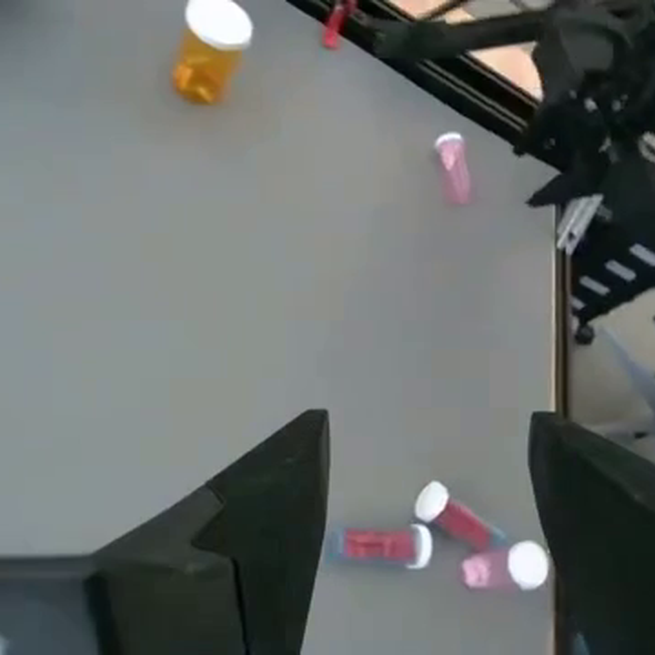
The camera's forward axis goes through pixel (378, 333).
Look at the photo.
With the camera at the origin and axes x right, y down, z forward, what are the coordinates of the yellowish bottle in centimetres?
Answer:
-11.0, -20.4, 40.0
